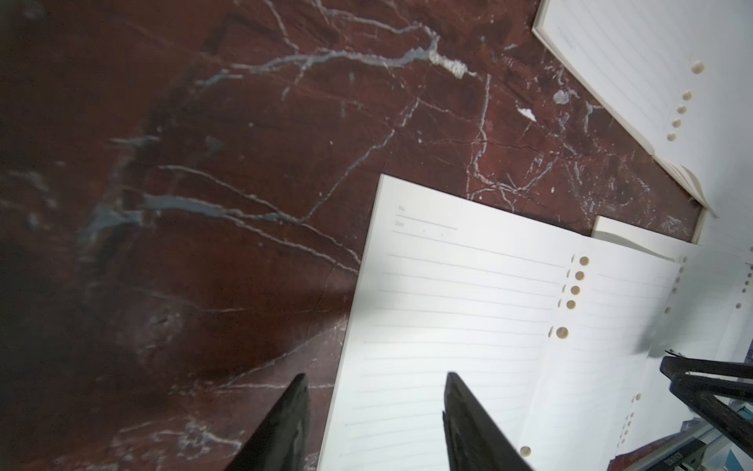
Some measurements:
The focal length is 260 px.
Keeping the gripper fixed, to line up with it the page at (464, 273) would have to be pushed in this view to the left.
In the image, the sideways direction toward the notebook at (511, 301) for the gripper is right.
